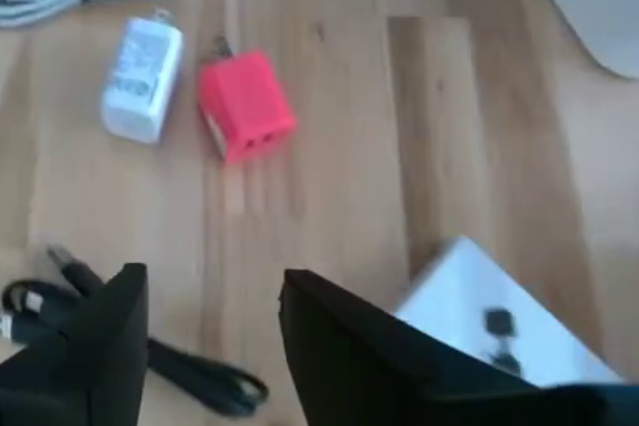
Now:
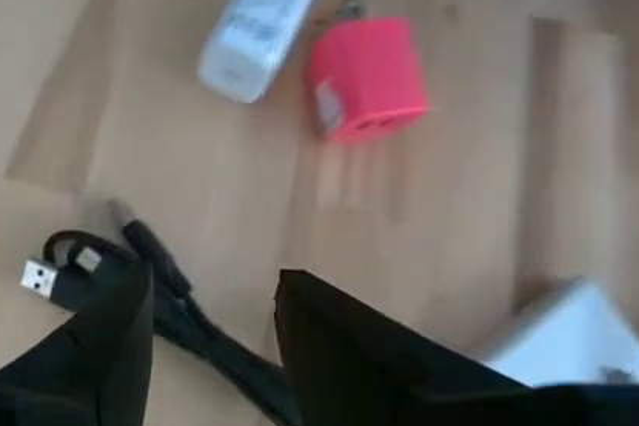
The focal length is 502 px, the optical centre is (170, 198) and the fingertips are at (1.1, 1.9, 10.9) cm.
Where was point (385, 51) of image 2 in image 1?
[248, 82]
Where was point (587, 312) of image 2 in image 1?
[466, 264]
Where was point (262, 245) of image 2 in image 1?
[184, 260]
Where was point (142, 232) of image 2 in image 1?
[79, 271]
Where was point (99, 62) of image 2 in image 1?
[24, 134]
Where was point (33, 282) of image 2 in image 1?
out of view
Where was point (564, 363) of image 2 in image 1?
[454, 311]
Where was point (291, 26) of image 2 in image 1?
[165, 78]
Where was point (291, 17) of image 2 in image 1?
[163, 71]
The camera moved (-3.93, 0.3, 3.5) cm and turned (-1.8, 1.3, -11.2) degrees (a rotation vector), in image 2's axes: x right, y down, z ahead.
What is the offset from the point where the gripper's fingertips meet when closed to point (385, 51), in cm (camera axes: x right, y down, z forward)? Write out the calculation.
Match in image 1: (248, 82)
Lens distortion: small
Corrected for the turn = (248, 82) rotated by (1.8, -1.3, 11.2) degrees = (260, 82)
Disparity in x = 260 - 385 = -125 px
Pixels from centre = 260 - 170 = 90 px
Depth = (focal length * move right - pixels from centre * move ahead) / disparity = (502 * (-3.93) - 90 * 3.5) / (-125) = (-1972.86 - 315) / (-125) = -2287.86 / (-125) = 18.3 cm
Right of the camera = (x - centre x) * depth / focal length = (385 - 170) * 18.3 / 502 = 7.8 cm
Down from the camera = (y - centre y) * depth / focal length = (51 - 198) * 18.3 / 502 = -5.4 cm
Offset = (right, down, depth) - fingertips = (7.8, -5.4, 18.3) - (1.1, 1.9, 10.9) = (6.7, -7.3, 7.4) cm
Between the fingers? no
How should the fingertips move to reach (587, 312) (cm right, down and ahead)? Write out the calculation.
Match in image 1: (466, 264)
Lens distortion: small
Corrected for the turn = (466, 264) rotated by (1.8, -1.3, 11.2) degrees = (433, 301)
Disparity in x = 433 - 587 = -154 px
Pixels from centre = 433 - 170 = 263 px
Depth = (focal length * move right - pixels from centre * move ahead) / disparity = (502 * (-3.93) - 263 * 3.5) / (-154) = (-1972.86 - 920.5) / (-154) = -2893.36 / (-154) = 18.8 cm
Right of the camera ≈ 15.8 cm
Down from the camera ≈ 4.4 cm
Offset = (right, down, depth) - fingertips = (15.8, 4.4, 18.8) - (1.1, 1.9, 10.9) = (14.7, 2.5, 7.9) cm
Between the fingers? no
